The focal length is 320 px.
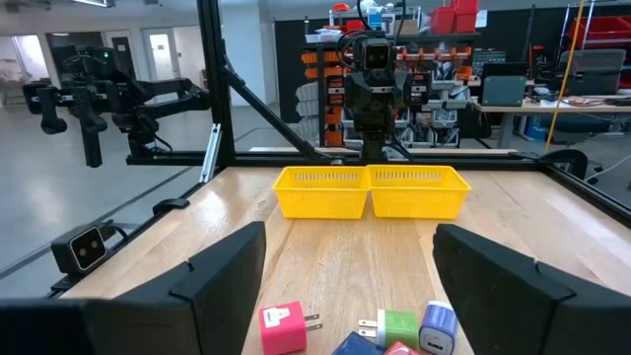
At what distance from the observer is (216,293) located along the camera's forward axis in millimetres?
68

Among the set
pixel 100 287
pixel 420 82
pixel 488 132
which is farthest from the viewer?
pixel 488 132

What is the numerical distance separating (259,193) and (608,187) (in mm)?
3095

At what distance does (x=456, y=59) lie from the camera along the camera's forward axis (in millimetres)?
2041

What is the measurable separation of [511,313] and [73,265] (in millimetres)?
445

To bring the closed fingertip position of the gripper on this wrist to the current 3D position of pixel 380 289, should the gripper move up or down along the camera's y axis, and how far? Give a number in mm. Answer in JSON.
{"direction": "down", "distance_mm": 103}

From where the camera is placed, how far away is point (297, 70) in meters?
3.914

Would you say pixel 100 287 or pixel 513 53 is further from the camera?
pixel 513 53

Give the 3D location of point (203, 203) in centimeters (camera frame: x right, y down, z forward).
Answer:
(-20.8, 4.5, 58.3)

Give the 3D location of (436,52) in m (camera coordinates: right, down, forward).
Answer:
(0.756, -0.805, 2.025)

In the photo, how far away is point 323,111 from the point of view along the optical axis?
8.784ft

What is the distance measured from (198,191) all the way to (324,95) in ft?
6.970

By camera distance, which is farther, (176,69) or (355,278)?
(176,69)

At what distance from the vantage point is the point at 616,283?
0.348m

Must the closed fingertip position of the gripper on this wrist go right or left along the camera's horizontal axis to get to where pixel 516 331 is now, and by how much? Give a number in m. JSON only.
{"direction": "right", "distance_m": 0.031}

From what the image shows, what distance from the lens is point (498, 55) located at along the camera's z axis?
394.1 cm

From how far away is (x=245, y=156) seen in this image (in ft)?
2.658

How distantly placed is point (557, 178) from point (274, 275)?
23.47 inches

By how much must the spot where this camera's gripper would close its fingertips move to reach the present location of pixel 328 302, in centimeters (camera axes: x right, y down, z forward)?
(0.1, 11.1, 22.6)

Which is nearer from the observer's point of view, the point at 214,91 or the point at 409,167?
the point at 409,167

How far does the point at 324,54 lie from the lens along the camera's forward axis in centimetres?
248.5

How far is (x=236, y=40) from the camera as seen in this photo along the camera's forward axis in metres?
4.241

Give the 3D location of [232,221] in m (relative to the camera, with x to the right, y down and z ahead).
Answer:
(-0.137, 0.068, 0.513)

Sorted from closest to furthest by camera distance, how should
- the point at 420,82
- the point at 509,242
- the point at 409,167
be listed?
the point at 509,242
the point at 409,167
the point at 420,82

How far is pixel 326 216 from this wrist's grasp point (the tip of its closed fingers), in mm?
402

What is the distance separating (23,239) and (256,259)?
263.0 centimetres

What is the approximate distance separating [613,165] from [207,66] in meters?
3.501
